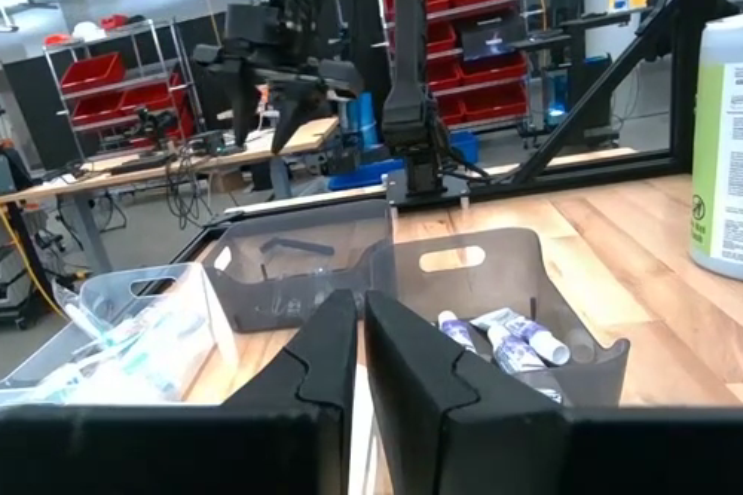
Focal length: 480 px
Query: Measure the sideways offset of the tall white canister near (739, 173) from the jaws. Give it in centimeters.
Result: Right 33.2 cm.
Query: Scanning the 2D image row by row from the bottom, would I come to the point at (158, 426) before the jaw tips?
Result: Yes.
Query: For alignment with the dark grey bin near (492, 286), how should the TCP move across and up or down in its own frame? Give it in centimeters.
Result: Right 14.7 cm, then down 13.8 cm.
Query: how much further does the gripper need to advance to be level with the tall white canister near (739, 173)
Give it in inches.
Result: 11.2 in.
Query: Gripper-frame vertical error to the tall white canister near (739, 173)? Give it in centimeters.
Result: Down 3.1 cm.
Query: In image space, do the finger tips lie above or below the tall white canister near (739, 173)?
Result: Below.
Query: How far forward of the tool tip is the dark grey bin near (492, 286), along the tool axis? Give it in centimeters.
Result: 29.4 cm.
